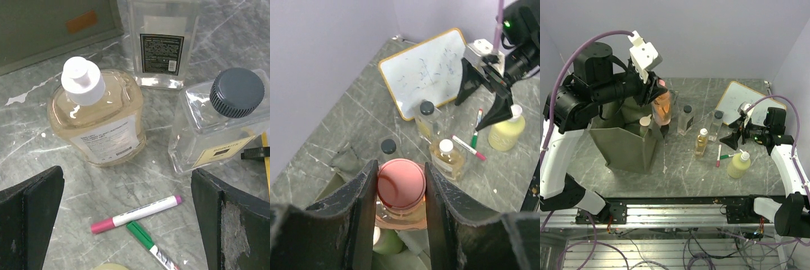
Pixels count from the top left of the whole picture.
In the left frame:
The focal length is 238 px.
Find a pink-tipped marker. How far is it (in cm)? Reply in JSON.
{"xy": [135, 214], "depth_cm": 30.6}
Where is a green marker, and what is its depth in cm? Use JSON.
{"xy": [147, 239], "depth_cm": 29.4}
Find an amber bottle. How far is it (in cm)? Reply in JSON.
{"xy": [98, 121], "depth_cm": 20.4}
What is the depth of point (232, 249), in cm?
9.2
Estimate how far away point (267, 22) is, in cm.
40.1
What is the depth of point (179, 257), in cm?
29.5
